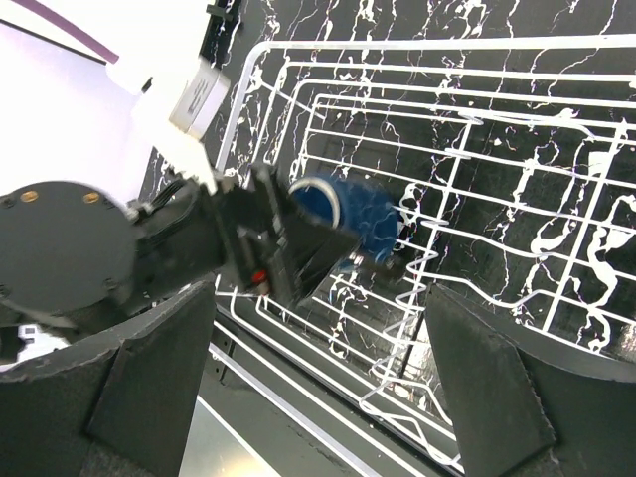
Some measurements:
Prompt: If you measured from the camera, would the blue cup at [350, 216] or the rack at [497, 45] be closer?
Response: The rack

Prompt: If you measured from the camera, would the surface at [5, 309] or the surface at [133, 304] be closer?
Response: The surface at [5, 309]

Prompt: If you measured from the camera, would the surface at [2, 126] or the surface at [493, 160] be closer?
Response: The surface at [493, 160]

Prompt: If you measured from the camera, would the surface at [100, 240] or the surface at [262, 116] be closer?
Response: The surface at [100, 240]

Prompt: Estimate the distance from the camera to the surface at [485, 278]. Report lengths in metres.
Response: 0.342 m

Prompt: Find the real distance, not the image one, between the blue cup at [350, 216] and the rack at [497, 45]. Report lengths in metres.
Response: 0.156 m

